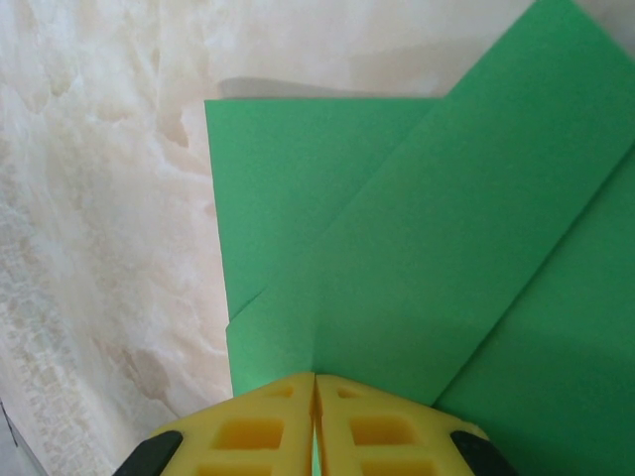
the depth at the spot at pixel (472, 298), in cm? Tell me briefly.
The camera is separated from the spot at pixel (472, 298) by 6.1 centimetres.
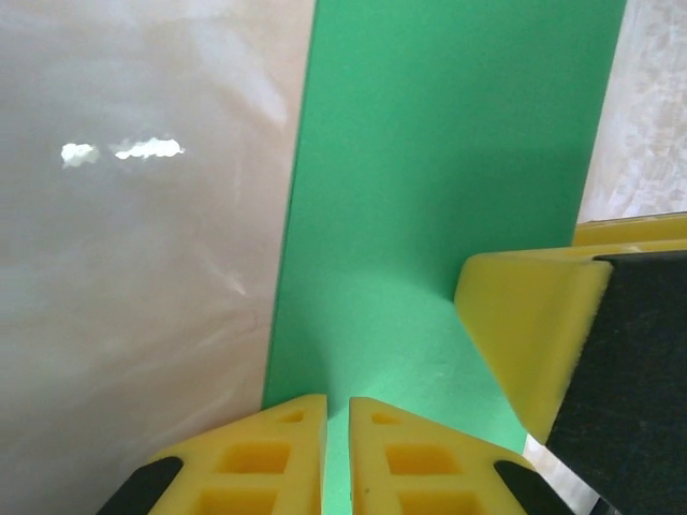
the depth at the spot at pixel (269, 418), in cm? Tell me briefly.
The camera is separated from the spot at pixel (269, 418) by 7.7 centimetres.
